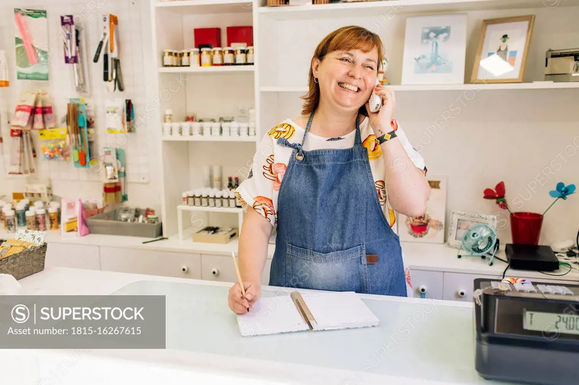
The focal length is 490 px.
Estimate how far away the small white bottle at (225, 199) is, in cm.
290.8
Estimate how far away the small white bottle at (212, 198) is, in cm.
294.3
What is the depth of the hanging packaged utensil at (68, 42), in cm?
319.3
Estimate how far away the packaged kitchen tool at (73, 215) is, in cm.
315.0
